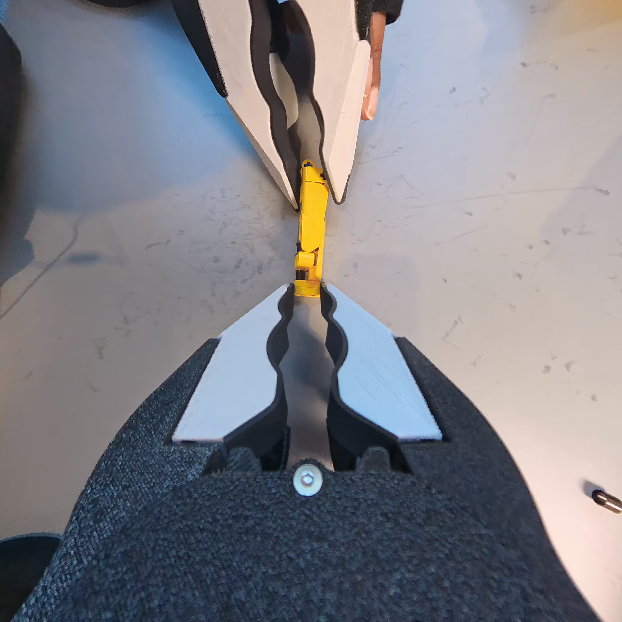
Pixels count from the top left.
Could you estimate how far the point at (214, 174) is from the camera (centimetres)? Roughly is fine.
17 centimetres, roughly.
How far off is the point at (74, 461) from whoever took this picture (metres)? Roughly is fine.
0.14 metres or so.
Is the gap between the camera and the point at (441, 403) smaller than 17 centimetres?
yes
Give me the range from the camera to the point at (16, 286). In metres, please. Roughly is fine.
Roughly 0.16 metres from the viewpoint.
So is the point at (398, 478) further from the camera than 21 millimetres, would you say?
yes
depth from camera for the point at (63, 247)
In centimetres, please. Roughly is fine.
It's about 16 centimetres away.
